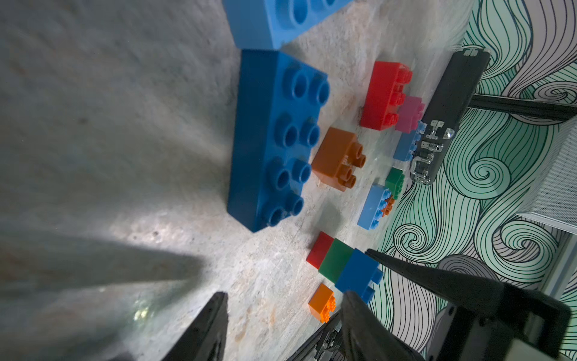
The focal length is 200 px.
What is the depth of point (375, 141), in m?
0.244
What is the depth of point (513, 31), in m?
0.530
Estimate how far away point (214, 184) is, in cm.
8.5
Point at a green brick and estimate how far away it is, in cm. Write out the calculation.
Position in the image: (339, 253)
Edges: (326, 277), (344, 243)
Apparent size = √((344 - 326)² + (277 - 243)²) = 38 px
Physical size ≈ 3.2 cm
Distance from the camera = focal length · physical size / apparent size = 200 · 3.2 / 38 = 16.8 cm
